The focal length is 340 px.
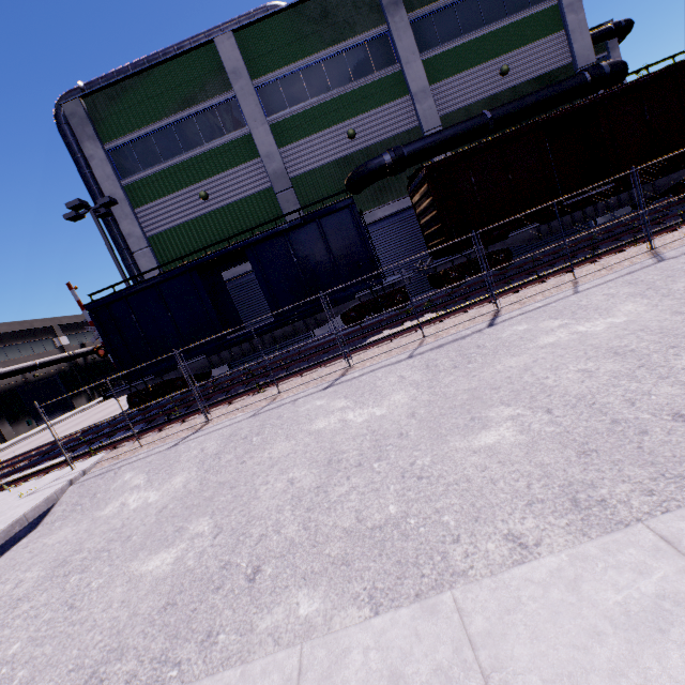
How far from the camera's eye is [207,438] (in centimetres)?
815

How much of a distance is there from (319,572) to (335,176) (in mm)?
17760

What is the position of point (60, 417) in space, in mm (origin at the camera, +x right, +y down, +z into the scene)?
(-28769, 7697, 34938)

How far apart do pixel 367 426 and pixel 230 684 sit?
4.15 metres

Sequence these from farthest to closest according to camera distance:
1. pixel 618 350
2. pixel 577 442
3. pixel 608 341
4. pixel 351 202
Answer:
pixel 351 202 > pixel 608 341 > pixel 618 350 > pixel 577 442

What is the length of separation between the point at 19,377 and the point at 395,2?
43.8 m

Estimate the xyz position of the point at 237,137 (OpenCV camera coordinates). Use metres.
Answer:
(-5.26, -10.23, 17.09)

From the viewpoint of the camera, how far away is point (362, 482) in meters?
4.51

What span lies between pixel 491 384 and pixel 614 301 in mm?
3466

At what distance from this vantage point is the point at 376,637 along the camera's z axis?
2.06 m

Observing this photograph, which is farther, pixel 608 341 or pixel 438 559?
pixel 608 341

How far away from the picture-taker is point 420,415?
5.71 meters

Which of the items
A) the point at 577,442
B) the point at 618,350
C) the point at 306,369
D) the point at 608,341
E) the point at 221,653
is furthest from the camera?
the point at 306,369

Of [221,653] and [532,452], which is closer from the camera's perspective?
[221,653]

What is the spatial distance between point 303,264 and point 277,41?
39.6ft

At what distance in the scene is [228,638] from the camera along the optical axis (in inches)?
118

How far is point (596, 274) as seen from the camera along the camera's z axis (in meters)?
8.69

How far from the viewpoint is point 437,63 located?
659 inches

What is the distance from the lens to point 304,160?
17328mm

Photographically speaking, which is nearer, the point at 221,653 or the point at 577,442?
the point at 221,653

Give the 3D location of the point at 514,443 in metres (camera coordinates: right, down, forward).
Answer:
(2.05, 1.20, 4.08)

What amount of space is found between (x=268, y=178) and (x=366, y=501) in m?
17.3

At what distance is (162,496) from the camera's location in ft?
21.6
